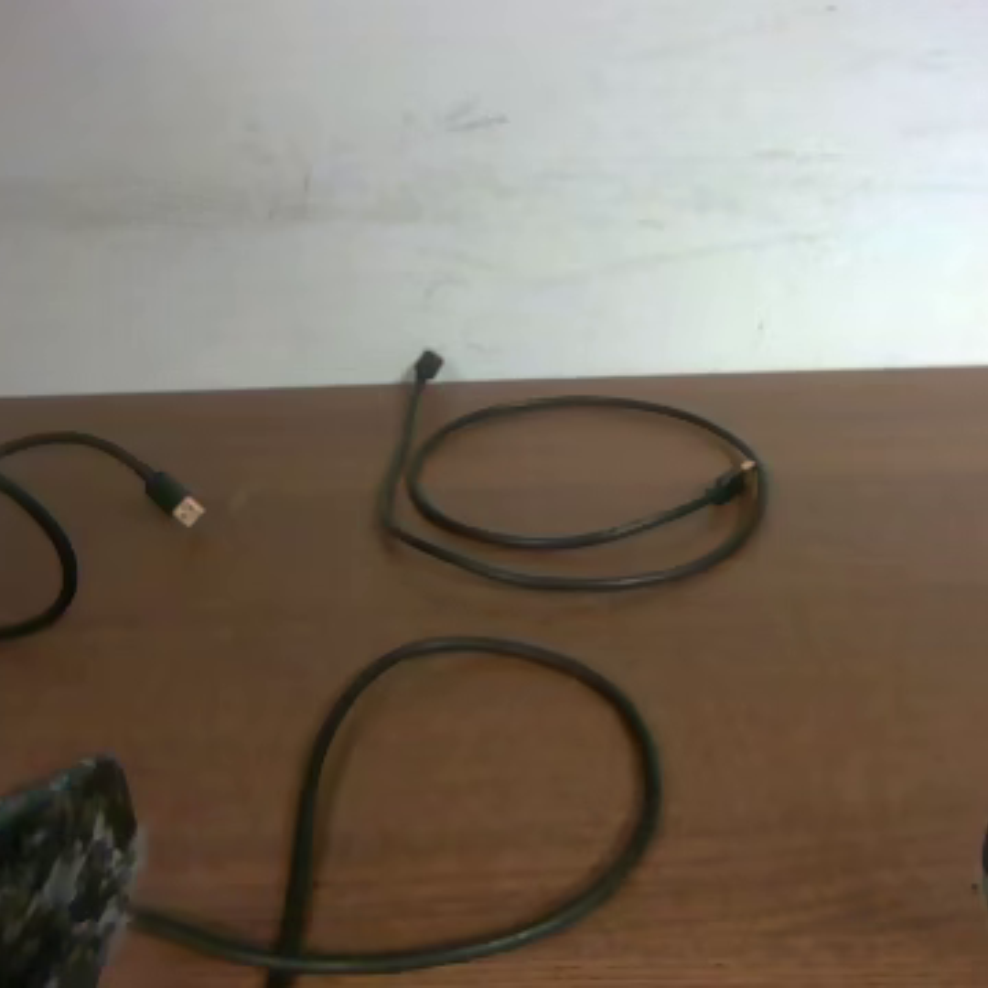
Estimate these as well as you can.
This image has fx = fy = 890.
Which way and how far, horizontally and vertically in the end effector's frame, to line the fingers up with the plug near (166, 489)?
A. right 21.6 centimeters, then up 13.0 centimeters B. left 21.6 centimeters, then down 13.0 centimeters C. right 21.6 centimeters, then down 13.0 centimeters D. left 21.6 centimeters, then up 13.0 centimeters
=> B
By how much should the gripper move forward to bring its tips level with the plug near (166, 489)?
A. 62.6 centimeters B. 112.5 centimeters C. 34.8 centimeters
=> C
